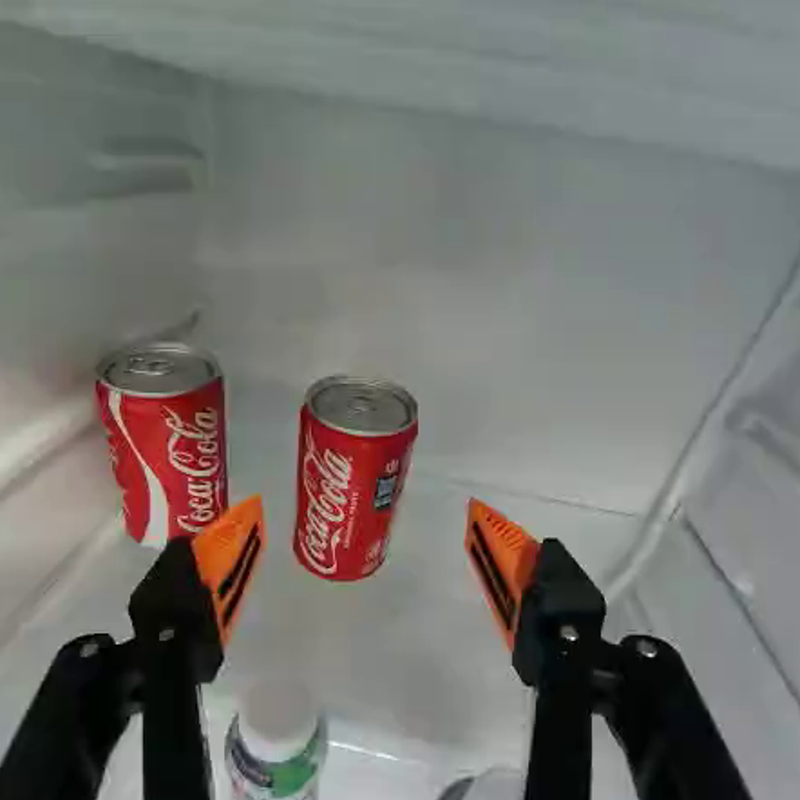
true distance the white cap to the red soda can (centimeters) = 12.7
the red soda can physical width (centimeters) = 5.3
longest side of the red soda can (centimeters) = 11.4
